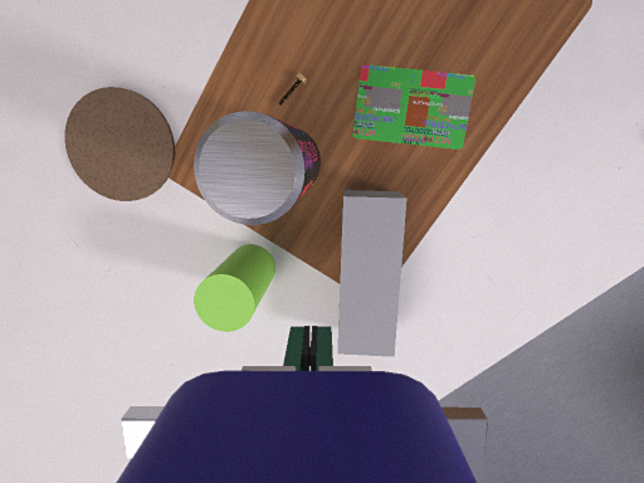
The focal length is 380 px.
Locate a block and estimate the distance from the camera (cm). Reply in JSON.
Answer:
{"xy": [370, 272], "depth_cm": 27.8}

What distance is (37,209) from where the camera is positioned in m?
0.326

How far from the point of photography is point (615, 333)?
1155 millimetres

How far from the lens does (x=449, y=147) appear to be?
29.4 cm

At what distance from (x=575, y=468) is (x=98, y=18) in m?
1.707

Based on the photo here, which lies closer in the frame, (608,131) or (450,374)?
(608,131)

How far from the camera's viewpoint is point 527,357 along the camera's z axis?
1190mm

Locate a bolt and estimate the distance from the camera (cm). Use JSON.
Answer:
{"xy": [293, 87], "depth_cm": 28.5}

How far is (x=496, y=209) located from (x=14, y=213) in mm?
409

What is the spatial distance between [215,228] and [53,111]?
159 mm

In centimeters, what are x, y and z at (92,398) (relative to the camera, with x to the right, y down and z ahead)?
(-22.5, 15.3, 37.0)

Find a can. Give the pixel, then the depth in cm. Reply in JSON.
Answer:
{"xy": [254, 166], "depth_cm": 17.4}

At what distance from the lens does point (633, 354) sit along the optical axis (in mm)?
1168

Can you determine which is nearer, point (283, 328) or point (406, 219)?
point (406, 219)

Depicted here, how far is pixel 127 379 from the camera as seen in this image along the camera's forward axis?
1.189 ft

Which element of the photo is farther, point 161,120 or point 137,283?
point 137,283

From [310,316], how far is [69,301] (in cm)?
22.1

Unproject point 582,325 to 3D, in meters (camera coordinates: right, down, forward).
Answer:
(0.798, 0.256, 1.154)

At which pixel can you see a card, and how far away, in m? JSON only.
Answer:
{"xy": [413, 106], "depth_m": 0.288}

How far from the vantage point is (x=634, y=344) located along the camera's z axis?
116.0cm

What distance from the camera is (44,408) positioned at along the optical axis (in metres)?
0.376

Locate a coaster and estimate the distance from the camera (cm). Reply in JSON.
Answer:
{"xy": [120, 144], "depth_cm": 30.5}

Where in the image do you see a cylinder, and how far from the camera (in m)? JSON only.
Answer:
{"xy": [234, 288], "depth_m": 0.248}
